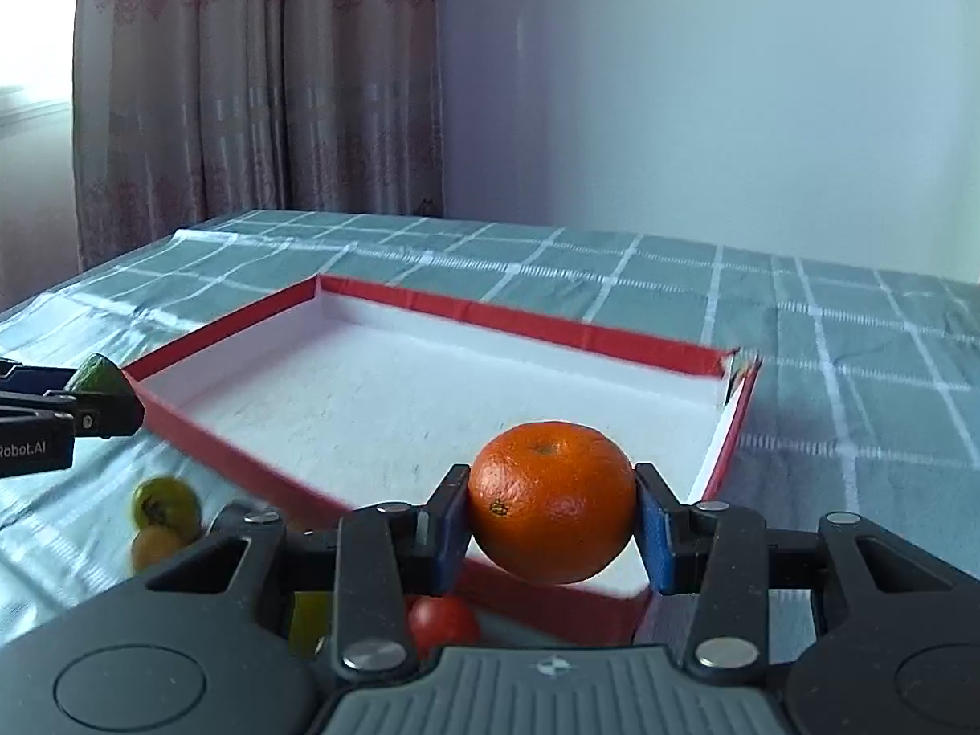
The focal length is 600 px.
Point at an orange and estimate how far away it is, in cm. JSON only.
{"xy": [551, 489], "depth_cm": 11.6}
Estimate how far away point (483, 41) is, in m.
1.27
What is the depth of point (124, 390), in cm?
21.0
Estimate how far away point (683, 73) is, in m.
1.07
